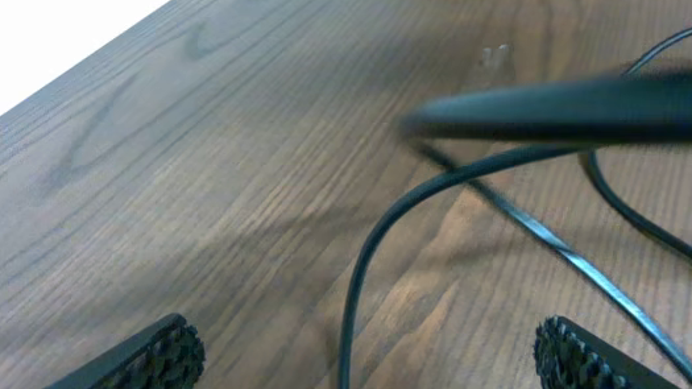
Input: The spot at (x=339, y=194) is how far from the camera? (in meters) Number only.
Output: 0.235
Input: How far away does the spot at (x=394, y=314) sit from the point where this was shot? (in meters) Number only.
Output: 0.187
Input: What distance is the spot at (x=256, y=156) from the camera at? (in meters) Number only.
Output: 0.263
